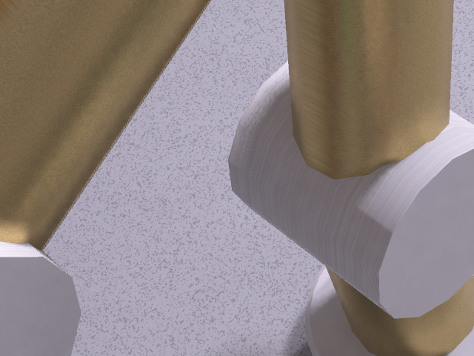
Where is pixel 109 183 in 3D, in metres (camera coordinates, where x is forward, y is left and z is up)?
(0.986, 0.090, -0.004)

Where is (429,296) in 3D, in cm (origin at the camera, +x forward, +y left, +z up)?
(71.0, -9.8, -6.0)

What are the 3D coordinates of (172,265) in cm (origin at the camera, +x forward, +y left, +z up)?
(93.1, 4.3, -5.8)

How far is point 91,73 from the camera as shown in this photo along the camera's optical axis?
52.7cm

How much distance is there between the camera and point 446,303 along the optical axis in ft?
2.510

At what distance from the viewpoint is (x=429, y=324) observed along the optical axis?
77.1 centimetres

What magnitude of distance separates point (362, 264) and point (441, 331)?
13.1 cm

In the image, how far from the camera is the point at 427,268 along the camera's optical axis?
69.3 centimetres

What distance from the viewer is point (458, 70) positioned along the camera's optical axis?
0.962m

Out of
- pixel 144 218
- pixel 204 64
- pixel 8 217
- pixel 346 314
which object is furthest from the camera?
pixel 204 64

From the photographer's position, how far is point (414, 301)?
2.301ft

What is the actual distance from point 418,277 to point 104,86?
228mm

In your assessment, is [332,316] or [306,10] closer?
[306,10]

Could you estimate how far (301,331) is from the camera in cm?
87.6

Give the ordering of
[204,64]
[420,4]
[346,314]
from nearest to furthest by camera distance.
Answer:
[420,4] < [346,314] < [204,64]

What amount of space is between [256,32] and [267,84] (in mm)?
327

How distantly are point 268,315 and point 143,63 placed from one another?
0.381 meters

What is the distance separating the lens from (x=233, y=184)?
0.735m

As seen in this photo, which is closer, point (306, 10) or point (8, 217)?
point (8, 217)

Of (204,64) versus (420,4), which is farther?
(204,64)

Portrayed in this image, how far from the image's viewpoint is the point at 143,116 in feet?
3.327

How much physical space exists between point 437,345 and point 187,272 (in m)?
0.201

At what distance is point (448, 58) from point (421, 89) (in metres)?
0.021
